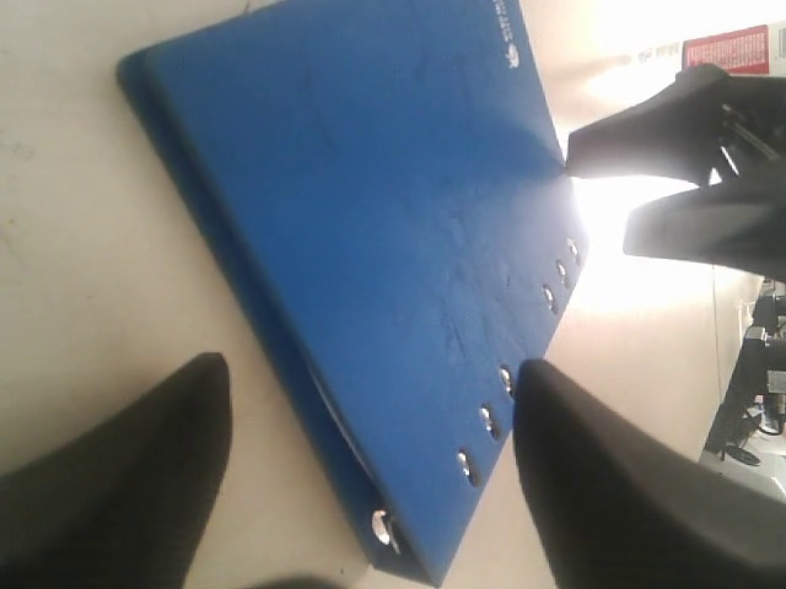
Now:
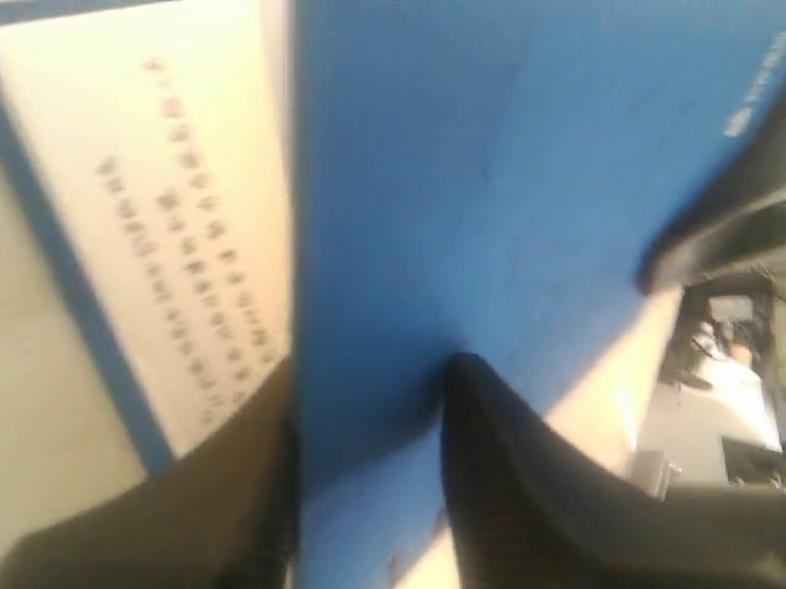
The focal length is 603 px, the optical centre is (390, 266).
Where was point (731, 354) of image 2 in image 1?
[781, 428]
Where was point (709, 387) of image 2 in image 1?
[755, 461]
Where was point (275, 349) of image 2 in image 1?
hidden
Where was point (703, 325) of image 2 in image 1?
[756, 398]
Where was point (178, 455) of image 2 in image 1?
hidden
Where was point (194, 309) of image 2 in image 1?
hidden
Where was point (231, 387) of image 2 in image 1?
hidden
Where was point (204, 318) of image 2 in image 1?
hidden
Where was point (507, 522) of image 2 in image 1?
on the gripper
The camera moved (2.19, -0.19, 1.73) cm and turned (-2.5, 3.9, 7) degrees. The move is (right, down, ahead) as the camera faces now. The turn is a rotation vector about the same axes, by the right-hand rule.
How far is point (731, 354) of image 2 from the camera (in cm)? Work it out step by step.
In image 1: (781, 428)
Lens distortion: small
Without the rotation = (781, 428) rotated by (2.5, -3.9, -7) degrees = (736, 350)
Shift in x = 736 - 731 = 5 px, too small to triangulate
Depth by eye: about 123.6 cm
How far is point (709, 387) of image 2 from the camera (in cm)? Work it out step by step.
In image 1: (755, 461)
Lens distortion: small
Without the rotation = (755, 461) rotated by (2.5, -3.9, -7) degrees = (716, 385)
Shift in x = 716 - 709 = 7 px, too small to triangulate
Depth by eye: about 125.3 cm
